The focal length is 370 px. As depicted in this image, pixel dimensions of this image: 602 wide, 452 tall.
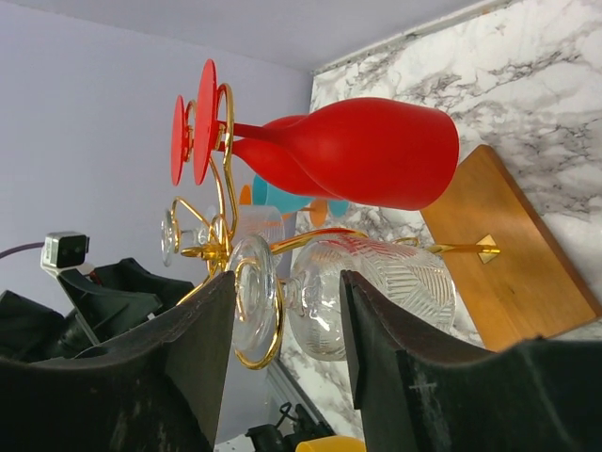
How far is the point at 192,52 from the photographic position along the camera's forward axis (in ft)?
2.570

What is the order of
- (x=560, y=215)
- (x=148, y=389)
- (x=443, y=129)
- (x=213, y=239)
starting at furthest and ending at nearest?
(x=560, y=215)
(x=213, y=239)
(x=443, y=129)
(x=148, y=389)

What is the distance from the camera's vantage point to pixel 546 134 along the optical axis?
1.238 feet

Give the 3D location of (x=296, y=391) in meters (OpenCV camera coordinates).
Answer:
(-0.017, 0.380, 0.859)

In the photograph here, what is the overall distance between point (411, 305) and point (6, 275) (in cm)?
83.3

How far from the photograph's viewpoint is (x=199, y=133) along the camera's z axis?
23.2 cm

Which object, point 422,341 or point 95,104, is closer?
point 422,341

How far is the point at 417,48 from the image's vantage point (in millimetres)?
553

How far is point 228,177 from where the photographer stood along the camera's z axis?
0.204 m

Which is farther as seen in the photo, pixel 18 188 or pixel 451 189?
pixel 18 188

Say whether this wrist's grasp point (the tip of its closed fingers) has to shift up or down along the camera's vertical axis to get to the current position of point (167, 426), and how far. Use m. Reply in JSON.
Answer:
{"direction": "down", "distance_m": 0.020}

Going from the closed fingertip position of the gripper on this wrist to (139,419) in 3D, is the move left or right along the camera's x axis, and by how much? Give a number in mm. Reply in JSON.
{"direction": "left", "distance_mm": 22}

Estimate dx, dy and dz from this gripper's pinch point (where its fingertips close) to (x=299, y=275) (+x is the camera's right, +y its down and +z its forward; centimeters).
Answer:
(0.4, 0.5, 4.4)

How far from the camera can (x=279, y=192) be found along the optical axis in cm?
62.9

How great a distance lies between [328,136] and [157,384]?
0.197 metres

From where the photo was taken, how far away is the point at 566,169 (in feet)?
1.172

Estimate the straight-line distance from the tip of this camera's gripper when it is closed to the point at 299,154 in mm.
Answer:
121

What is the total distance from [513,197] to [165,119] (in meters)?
0.687

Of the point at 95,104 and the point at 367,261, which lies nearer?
the point at 367,261

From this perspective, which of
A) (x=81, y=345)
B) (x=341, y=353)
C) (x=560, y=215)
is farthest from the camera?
(x=81, y=345)

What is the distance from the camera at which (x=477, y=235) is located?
422 mm

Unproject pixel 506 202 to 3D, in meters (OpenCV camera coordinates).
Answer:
(0.217, -0.028, 0.392)

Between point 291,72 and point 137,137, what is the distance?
0.384 m

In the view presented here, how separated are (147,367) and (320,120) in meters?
0.207

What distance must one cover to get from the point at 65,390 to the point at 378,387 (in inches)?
2.14

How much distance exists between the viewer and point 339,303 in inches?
6.88

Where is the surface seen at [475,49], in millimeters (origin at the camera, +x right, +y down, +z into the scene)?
(216, -225, 459)
